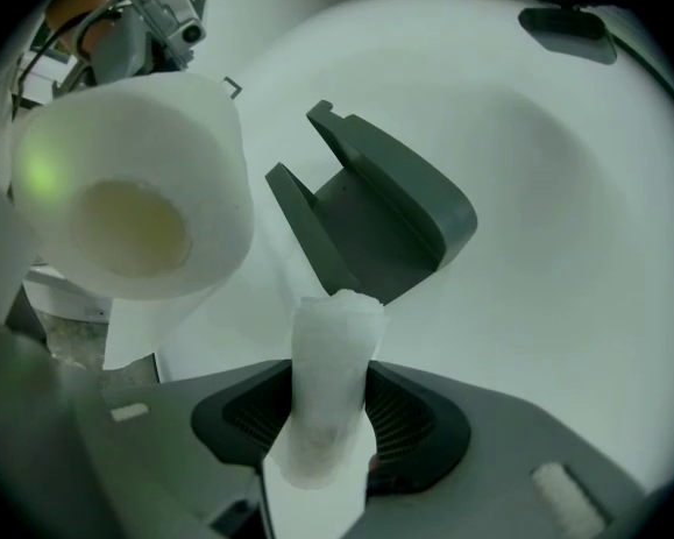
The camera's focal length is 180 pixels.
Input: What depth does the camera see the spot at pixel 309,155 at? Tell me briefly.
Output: Roughly 244 mm.
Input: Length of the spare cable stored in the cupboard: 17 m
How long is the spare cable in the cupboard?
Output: 17 m
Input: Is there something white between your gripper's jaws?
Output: Yes, there is.
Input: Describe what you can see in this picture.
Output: Gripper jaws hold a small white cylindrical item over a white surface, with a dark grey open holder ahead and a large white roll to the left.
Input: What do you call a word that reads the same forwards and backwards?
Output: A palindrome
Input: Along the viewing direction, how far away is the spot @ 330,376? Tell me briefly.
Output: Roughly 81 mm from the viewpoint.
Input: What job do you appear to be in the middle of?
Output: Handling rolls of white paper
